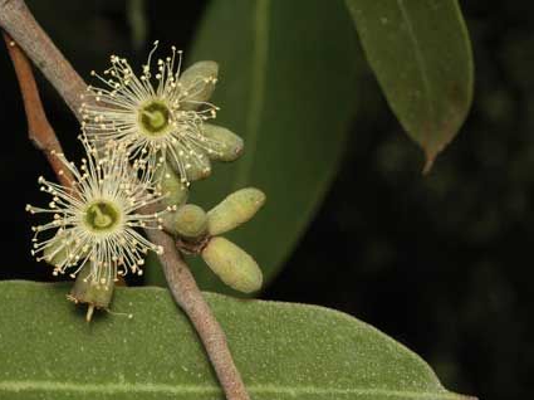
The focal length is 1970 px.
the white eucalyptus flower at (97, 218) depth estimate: 26.8 centimeters
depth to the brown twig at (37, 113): 26.7 centimeters
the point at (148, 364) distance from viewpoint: 27.0 centimeters
